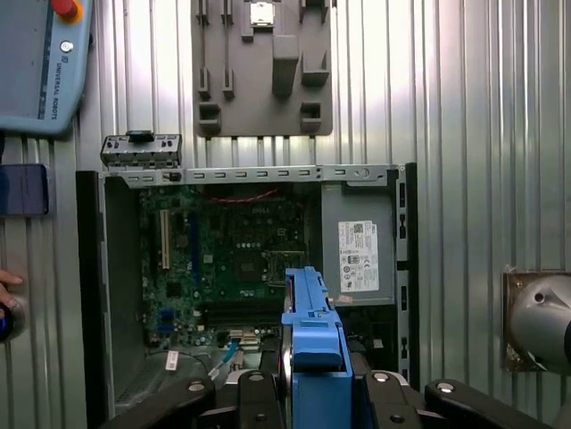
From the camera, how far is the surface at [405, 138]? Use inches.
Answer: about 21.5 inches
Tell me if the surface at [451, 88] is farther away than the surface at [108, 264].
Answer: yes
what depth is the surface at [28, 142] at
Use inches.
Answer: about 20.8 inches
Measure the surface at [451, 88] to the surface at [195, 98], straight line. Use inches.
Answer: about 15.6 inches
